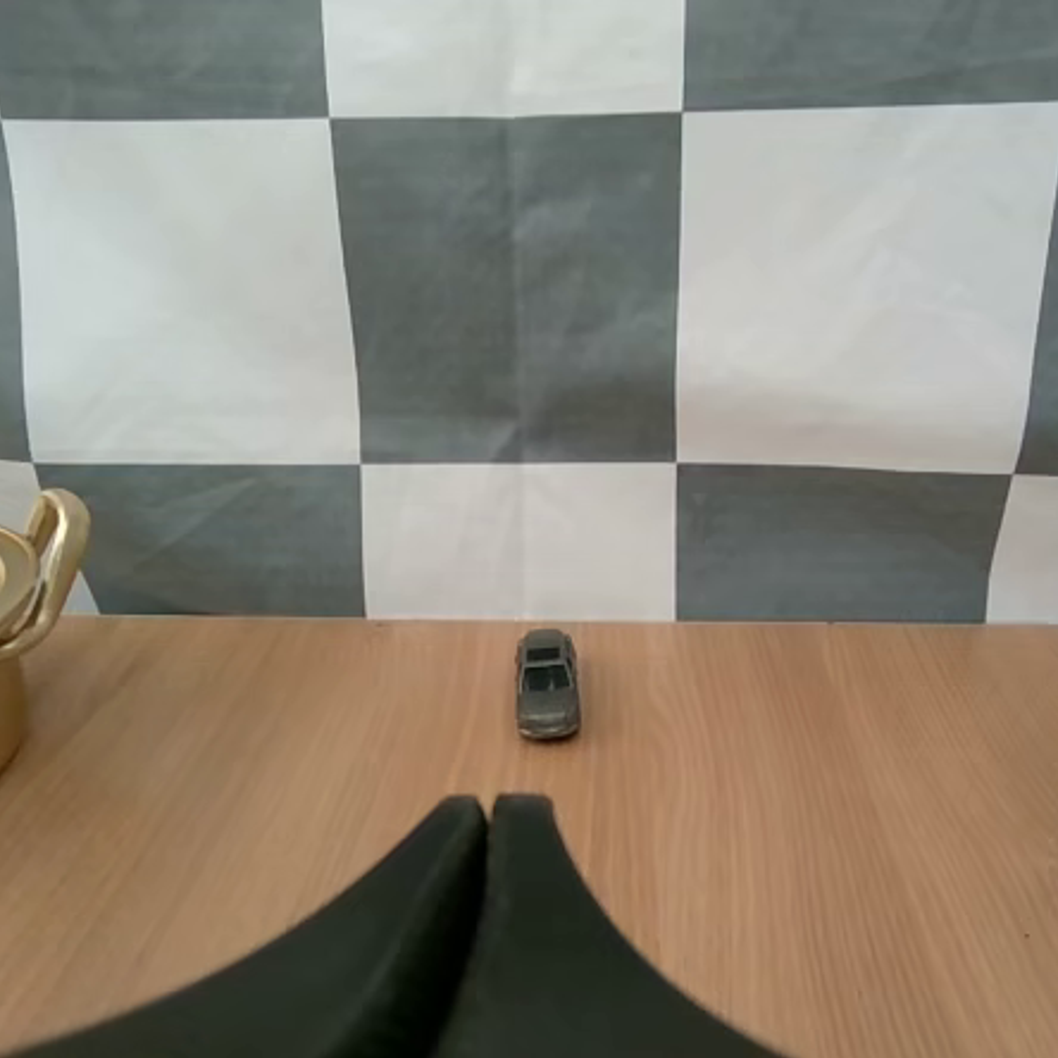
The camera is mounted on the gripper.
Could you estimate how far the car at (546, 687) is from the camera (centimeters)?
38.0 cm
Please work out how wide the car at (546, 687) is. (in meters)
0.025 m
